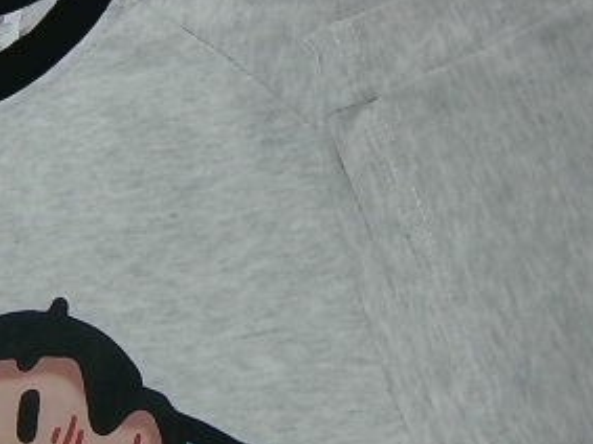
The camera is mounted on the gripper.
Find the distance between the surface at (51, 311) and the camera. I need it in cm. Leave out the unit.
38.4
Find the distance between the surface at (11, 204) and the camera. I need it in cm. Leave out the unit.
39.9
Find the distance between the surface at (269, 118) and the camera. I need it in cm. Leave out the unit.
35.9
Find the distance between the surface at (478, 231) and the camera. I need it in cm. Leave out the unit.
32.1
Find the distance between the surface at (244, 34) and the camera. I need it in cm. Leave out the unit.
36.9
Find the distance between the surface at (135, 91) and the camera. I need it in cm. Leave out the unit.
38.5
